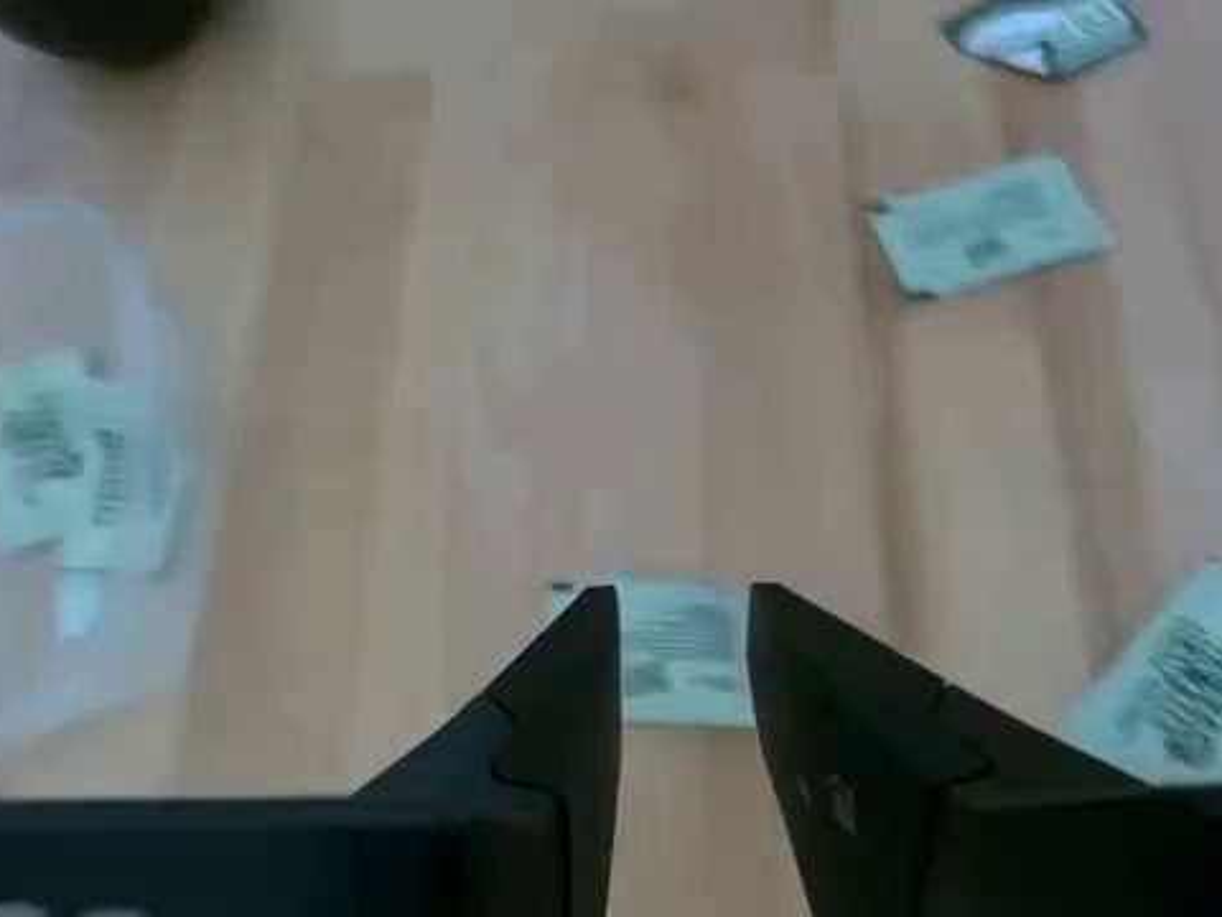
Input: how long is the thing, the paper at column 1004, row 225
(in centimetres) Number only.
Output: 6.1
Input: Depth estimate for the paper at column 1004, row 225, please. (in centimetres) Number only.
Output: 24.3
